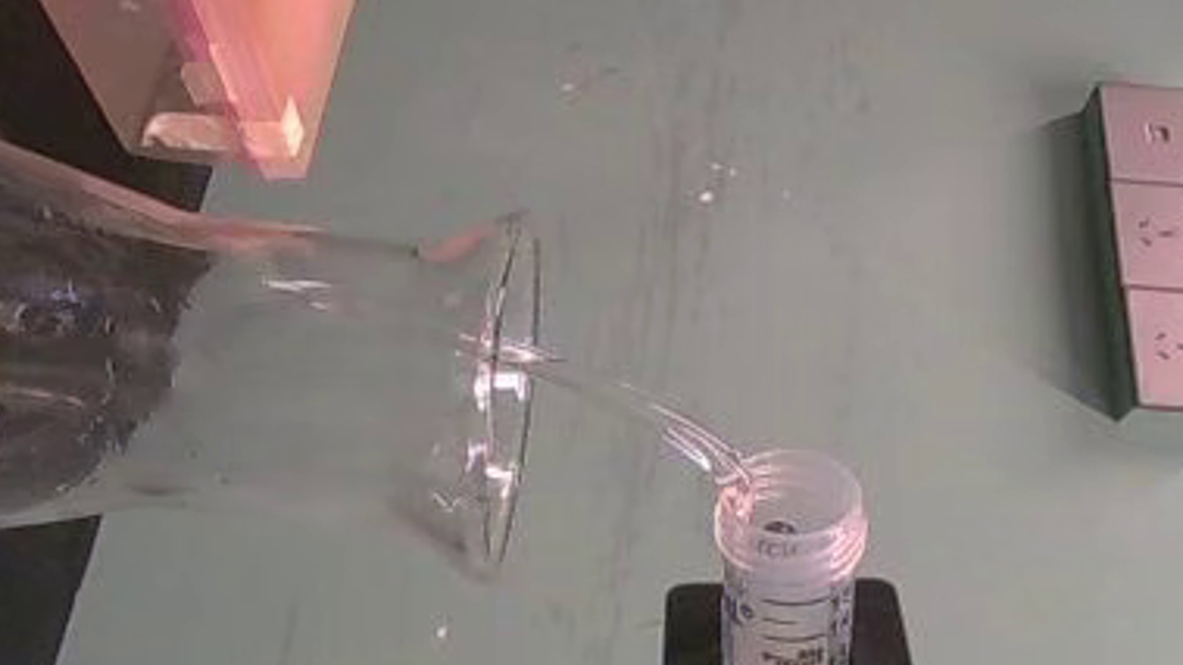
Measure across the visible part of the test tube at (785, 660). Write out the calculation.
True size ≈ 1.5 cm
Opposite edges: (725, 660), (847, 660)
Apparent size = 847 - 725 = 122 px
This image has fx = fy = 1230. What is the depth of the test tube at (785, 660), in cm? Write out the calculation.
Distance = focal length * true size / apparent size = 1230 * 1.5 / 122 = 15.1 cm
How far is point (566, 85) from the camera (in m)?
0.928
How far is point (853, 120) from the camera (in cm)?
93.9
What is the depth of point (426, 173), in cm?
88.0
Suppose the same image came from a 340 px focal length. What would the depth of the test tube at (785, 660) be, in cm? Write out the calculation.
Distance = focal length * true size / apparent size = 340 * 1.5 / 122 = 4.2 cm
